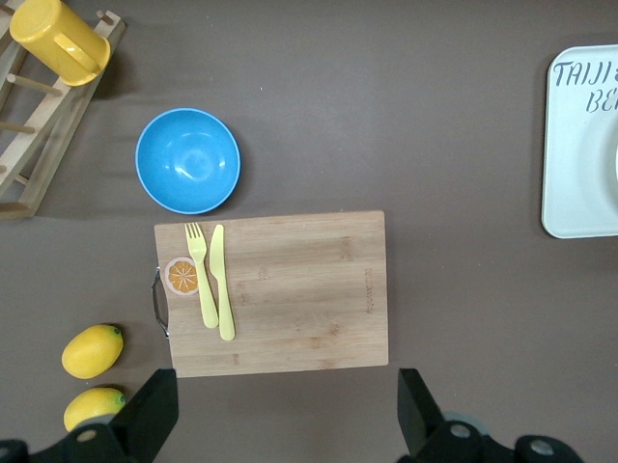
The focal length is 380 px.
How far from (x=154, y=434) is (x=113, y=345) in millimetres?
476

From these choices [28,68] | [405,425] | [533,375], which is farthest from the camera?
[533,375]

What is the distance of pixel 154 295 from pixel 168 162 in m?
0.20

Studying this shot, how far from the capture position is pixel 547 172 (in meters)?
0.54

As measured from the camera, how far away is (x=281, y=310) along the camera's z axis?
553mm

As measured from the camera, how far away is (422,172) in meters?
0.54

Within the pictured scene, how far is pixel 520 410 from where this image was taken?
59.7 cm

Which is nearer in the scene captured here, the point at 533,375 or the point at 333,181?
the point at 333,181

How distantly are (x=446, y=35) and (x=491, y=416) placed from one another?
1.914ft

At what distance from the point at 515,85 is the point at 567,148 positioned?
0.389 ft

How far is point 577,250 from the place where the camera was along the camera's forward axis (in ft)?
1.83

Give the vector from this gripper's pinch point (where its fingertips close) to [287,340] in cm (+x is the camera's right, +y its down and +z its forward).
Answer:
(-2.7, 9.4, 39.7)

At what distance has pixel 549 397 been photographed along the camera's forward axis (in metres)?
0.59

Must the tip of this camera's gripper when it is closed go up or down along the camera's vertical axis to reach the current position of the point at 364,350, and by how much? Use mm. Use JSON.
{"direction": "down", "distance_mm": 112}

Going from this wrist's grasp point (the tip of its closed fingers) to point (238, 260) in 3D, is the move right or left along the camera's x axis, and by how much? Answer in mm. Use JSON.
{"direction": "left", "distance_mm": 97}

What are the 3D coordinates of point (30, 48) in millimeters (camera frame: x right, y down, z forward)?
(-312, -207, 412)

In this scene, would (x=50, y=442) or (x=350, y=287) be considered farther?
(x=50, y=442)

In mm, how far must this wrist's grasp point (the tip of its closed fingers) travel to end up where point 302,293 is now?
386

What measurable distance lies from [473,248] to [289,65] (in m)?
0.38

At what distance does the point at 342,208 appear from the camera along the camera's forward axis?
0.55m

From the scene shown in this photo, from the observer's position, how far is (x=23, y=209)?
0.51m

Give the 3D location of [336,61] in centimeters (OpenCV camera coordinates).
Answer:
(3.4, -24.0, 51.3)

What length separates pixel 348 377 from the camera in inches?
23.03

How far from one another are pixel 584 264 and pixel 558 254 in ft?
0.15

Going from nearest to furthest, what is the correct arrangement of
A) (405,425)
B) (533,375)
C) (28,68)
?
(405,425)
(28,68)
(533,375)

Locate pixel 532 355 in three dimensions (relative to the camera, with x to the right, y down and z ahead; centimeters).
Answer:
(34.6, 18.8, 58.3)
